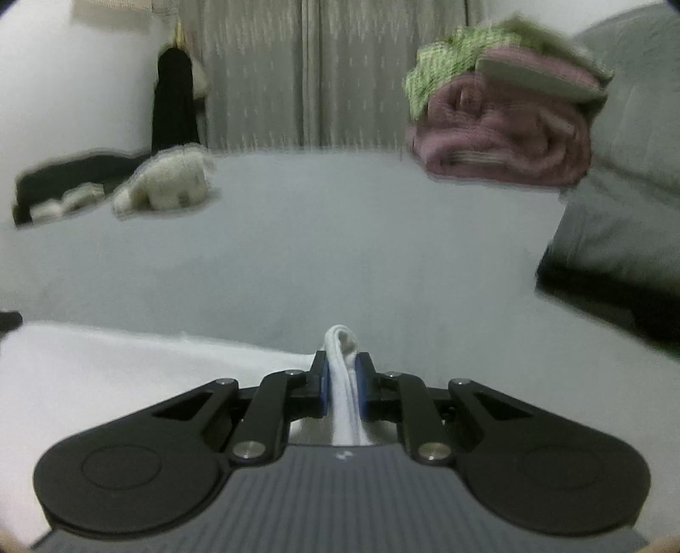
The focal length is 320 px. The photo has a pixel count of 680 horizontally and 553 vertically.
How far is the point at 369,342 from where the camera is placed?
0.20m

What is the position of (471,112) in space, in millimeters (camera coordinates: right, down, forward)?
(324, -427, 667)

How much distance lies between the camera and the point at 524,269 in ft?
0.95

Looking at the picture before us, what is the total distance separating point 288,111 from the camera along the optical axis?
6.551ft

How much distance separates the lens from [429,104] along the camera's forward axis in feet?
2.30

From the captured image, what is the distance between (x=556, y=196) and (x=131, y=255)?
0.83m

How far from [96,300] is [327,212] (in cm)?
32.8

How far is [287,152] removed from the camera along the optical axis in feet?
4.07

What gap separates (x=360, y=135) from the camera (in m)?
2.05

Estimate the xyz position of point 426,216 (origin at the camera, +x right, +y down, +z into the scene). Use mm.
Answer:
(121, -94, 439)

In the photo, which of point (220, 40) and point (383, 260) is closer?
point (383, 260)

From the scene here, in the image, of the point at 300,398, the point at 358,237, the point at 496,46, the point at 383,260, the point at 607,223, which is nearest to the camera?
the point at 300,398

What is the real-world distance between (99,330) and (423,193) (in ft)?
1.81

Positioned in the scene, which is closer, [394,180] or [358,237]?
[358,237]

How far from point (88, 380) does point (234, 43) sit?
254.7 cm

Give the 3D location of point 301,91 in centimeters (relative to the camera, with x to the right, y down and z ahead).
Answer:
(-28.8, -133.8, 191.8)

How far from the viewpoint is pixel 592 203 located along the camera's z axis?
223 millimetres

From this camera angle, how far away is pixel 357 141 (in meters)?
2.07

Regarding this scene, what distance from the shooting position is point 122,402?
0.419 ft

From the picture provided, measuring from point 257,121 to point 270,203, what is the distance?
193.0 centimetres

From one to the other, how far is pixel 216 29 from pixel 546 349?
2.75 m

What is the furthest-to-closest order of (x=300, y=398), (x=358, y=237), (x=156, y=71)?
(x=156, y=71), (x=358, y=237), (x=300, y=398)

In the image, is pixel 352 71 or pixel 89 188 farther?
pixel 352 71
